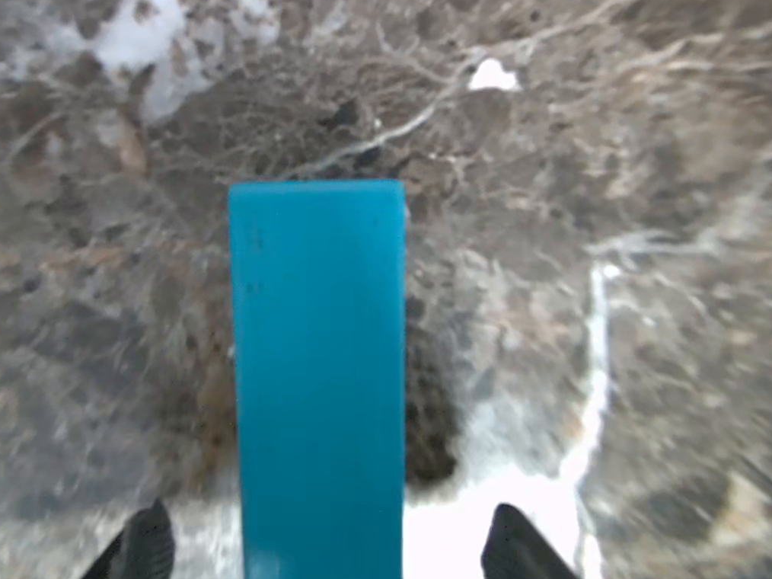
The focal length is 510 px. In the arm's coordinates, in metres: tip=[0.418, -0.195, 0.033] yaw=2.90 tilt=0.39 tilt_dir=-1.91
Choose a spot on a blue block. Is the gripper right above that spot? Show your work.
Blue block: at (318, 388)
Going straight down, the gripper lands at: (318, 527)
Error right in the picture: about 0.000 m
Error up in the picture: about 0.028 m
Picture right, in the arm's axes = (cos(yaw), sin(yaw)) = (cos(2.90), sin(2.90)) = (-0.971, 0.239)
Picture up, in the arm's axes = (-sin(yaw), cos(yaw)) = (-0.239, -0.971)
Move = error right * picture right + error up * picture up = 0.000 * (-0.971, 0.239) + 0.028 * (-0.239, -0.971) = (-0.007, -0.027) m
Target = tip + move = (0.418, -0.195) + (-0.007, -0.027) = (0.411, -0.222) m
Length of the move = sqrt((-0.007)^2 + (-0.027)^2) = 0.028 m
Lined up (within 0.02 m)? 0.028 >= 0.02, so no
